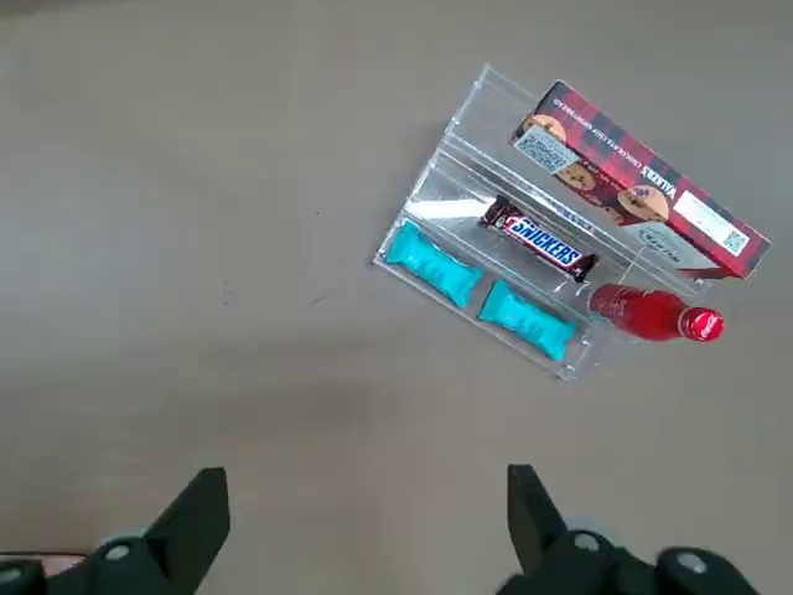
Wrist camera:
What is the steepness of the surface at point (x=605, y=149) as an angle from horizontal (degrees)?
2
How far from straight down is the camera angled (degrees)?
5
